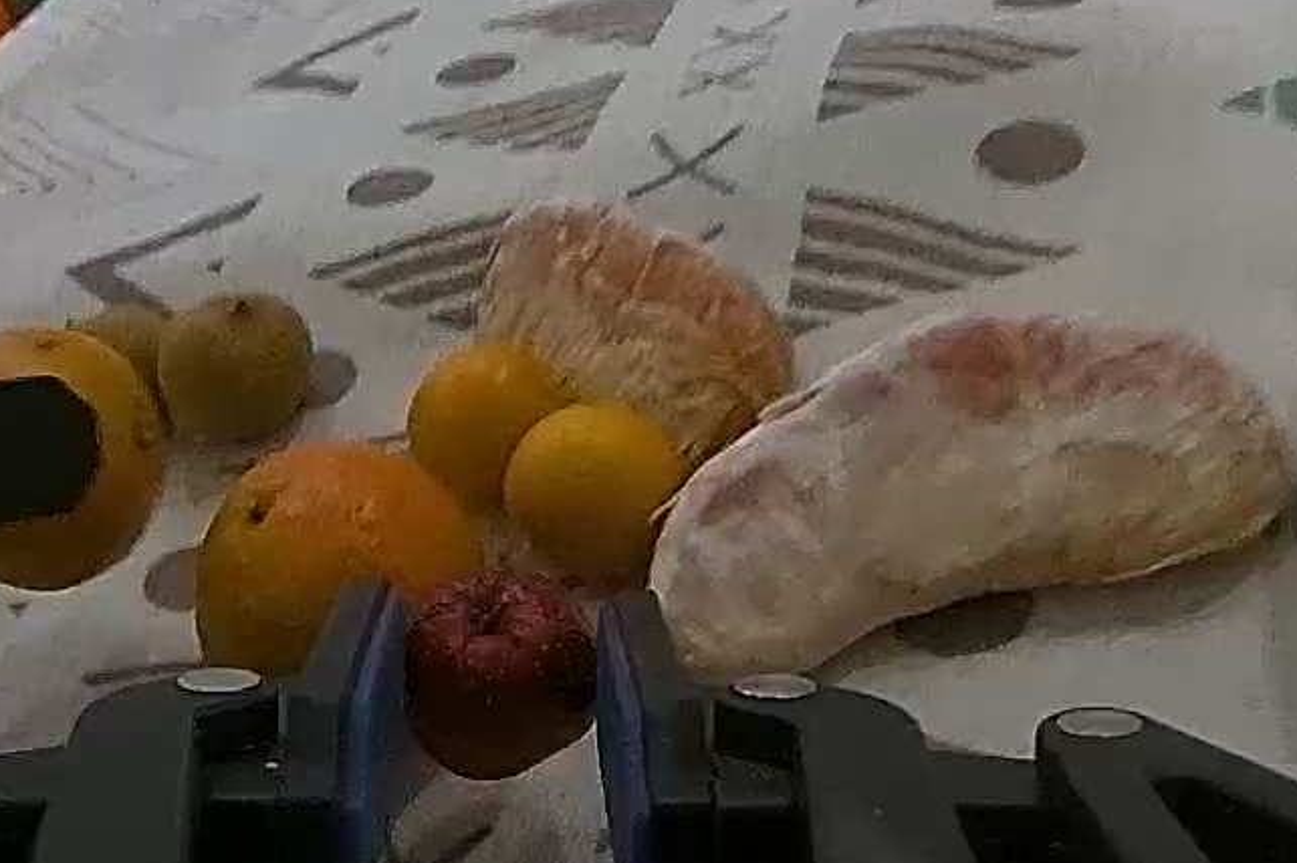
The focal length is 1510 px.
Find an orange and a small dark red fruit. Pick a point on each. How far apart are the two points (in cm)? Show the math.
Orange: pixel (305, 523), depth ≈ 19.5 cm
Small dark red fruit: pixel (495, 668), depth ≈ 13.1 cm
Gap across the image ≈ 2.6 cm
Depth gap = 19.5 − 13.1 = 6.4 cm
Total distance = √(gap across the image² + depth gap²) = √(2.6² + 6.4²) = 6.9 cm
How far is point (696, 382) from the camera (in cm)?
22.3
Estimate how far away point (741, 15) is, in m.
0.323
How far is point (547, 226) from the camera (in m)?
0.258
